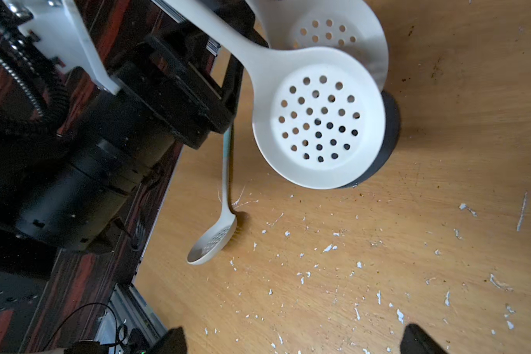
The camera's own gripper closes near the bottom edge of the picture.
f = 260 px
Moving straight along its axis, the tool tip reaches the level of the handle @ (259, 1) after 0.18m.
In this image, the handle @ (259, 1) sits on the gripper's left.
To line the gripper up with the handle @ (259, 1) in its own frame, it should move 0.02m to the left and 0.12m up.
